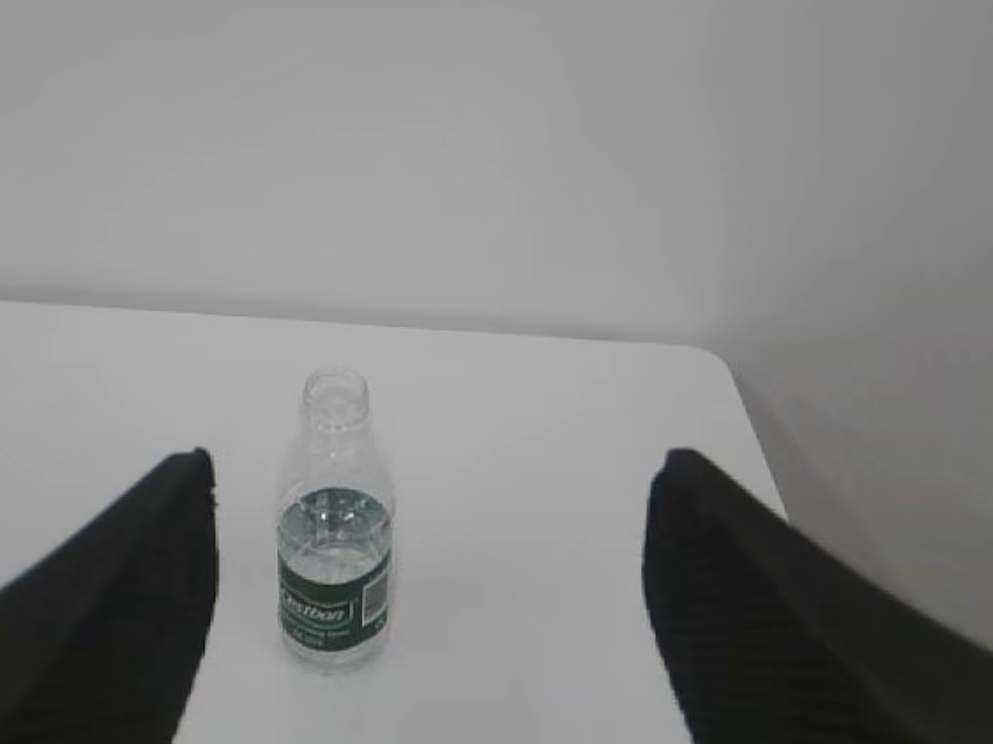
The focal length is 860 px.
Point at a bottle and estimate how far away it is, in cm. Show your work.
Location: (334, 485)
Edge pixels: (278, 520), (391, 520)
Apparent size = 391 - 278 = 113 px
Physical size: about 5.3 cm
Distance = focal length * physical size / apparent size = 860 * 5.3 / 113 = 40.3 cm
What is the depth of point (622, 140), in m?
0.626
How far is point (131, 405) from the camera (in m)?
0.611
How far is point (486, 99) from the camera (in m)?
0.611
